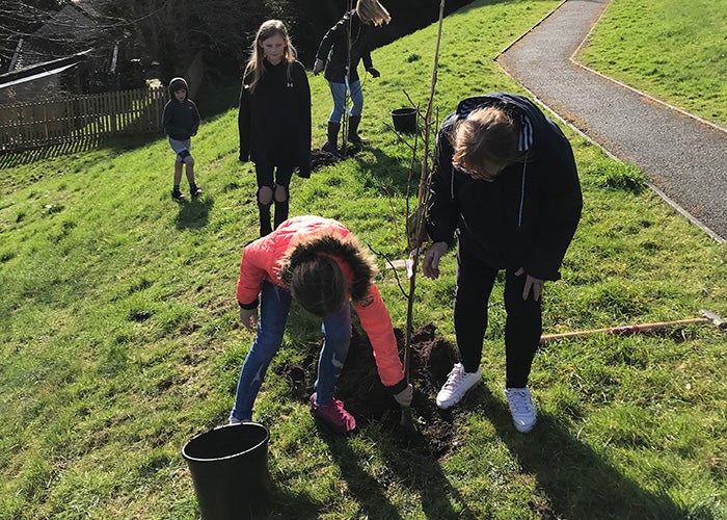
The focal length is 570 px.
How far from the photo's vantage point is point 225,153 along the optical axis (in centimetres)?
993

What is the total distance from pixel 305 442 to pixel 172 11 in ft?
70.0

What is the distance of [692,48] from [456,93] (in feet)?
16.9

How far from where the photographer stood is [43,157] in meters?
14.9

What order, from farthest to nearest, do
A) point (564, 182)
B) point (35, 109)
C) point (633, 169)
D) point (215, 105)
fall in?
point (215, 105)
point (35, 109)
point (633, 169)
point (564, 182)

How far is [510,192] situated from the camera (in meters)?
2.66

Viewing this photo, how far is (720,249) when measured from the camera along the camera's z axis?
4.68 m

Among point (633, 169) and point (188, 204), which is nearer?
point (633, 169)

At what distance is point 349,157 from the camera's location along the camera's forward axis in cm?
784

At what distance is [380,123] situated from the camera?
8.85 metres

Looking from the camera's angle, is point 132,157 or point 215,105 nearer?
point 132,157

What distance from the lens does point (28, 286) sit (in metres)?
6.94

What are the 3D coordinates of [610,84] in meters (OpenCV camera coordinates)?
(4.56, -3.23, 10.47)

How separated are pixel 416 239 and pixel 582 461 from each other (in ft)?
4.72

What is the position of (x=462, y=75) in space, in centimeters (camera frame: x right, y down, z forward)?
(198, -368, 1133)

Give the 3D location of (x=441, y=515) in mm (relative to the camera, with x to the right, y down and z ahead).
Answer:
(389, 1264, 2811)

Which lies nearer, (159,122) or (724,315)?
(724,315)

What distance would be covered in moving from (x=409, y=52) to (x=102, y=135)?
872 cm

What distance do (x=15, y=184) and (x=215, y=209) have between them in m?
8.55

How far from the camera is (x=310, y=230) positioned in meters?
2.90

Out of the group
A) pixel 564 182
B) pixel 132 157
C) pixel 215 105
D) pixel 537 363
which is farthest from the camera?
pixel 215 105

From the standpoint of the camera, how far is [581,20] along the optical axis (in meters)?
18.1

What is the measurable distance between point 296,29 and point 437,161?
83.0 ft
